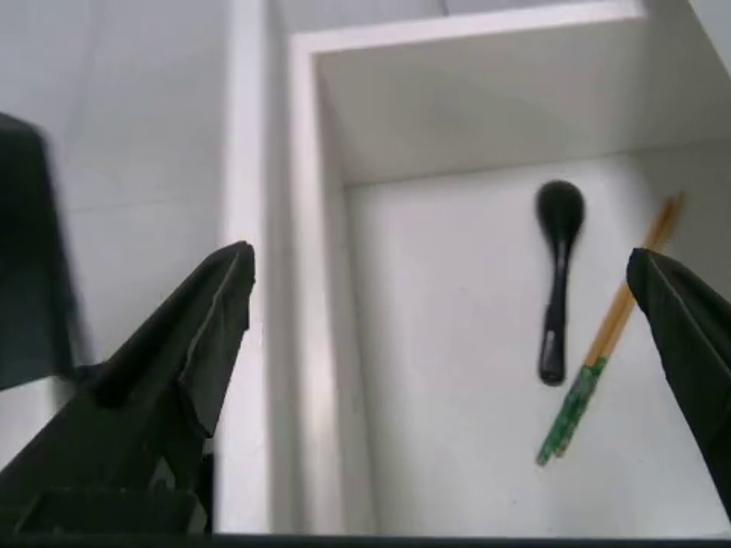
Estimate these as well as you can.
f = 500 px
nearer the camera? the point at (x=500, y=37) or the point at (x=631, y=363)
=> the point at (x=500, y=37)
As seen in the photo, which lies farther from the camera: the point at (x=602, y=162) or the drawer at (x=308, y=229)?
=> the point at (x=602, y=162)
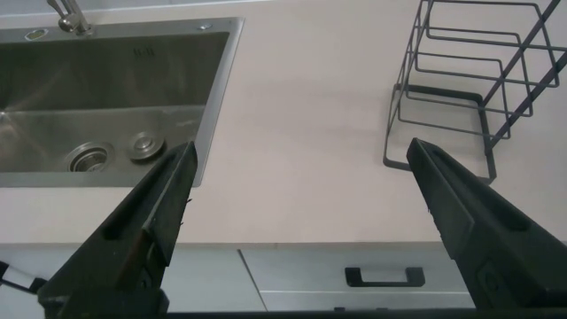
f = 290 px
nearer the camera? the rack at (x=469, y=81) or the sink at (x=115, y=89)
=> the rack
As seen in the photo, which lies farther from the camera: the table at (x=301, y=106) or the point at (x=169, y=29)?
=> the point at (x=169, y=29)
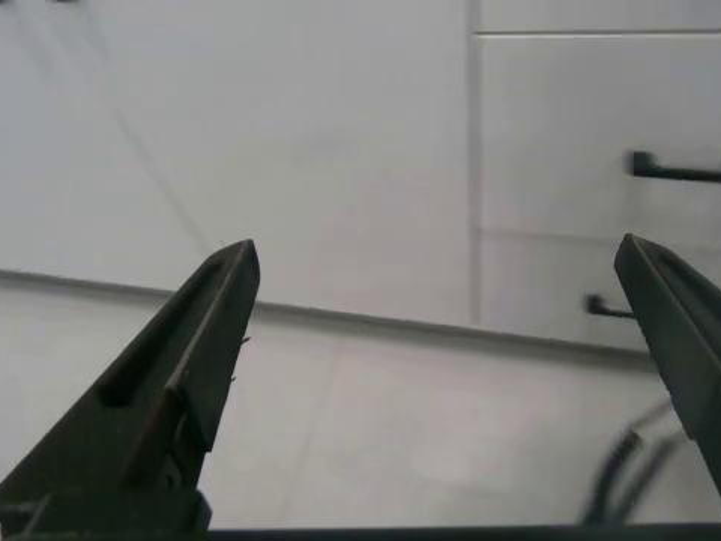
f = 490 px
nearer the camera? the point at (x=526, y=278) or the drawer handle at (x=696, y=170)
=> the drawer handle at (x=696, y=170)
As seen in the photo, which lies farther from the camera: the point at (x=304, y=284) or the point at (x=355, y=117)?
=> the point at (x=304, y=284)
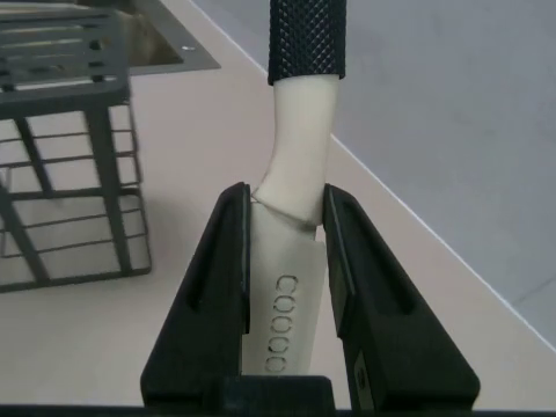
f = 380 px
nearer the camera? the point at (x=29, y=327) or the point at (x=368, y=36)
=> the point at (x=29, y=327)
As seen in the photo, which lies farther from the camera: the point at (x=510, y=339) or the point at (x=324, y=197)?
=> the point at (x=510, y=339)
